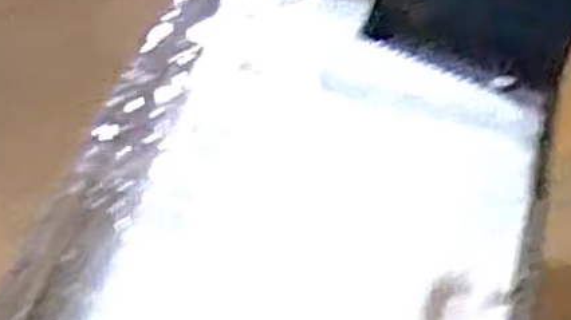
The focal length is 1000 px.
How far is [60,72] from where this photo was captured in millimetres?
884

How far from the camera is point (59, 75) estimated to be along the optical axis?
87.6 centimetres

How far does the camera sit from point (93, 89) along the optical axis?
0.887m

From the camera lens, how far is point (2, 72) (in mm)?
857

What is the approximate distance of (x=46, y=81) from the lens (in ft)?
2.847

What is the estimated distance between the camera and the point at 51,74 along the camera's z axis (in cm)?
87.9
